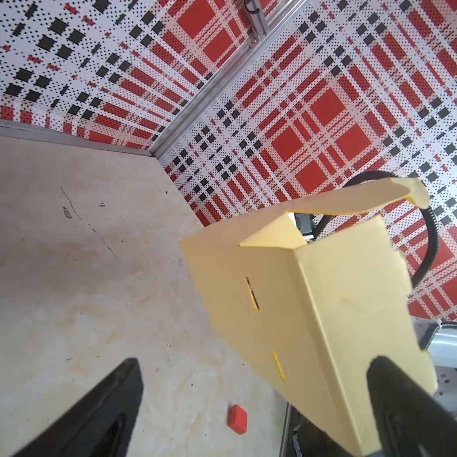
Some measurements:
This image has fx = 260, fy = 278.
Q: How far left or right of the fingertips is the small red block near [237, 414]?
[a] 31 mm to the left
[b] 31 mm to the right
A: [a] 31 mm to the left
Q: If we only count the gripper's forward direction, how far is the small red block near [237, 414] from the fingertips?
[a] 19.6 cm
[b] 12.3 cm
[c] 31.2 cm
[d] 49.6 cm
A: [a] 19.6 cm
